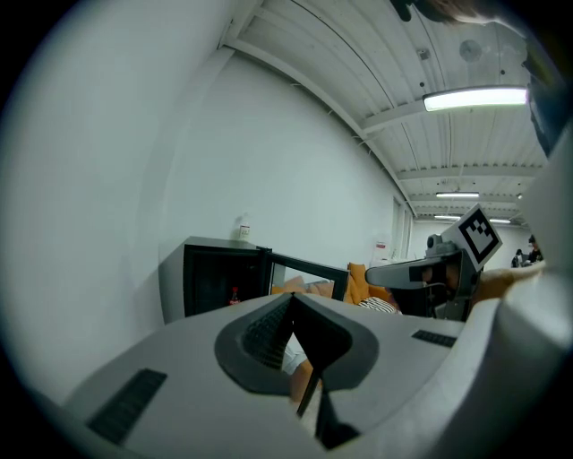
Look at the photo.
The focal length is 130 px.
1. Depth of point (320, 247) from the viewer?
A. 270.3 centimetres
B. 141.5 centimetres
B.
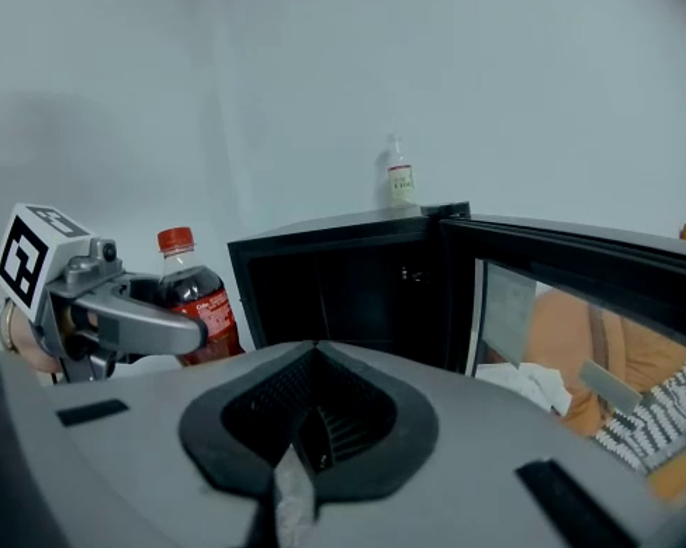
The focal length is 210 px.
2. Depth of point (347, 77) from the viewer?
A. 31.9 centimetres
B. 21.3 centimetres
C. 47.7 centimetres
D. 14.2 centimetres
C.
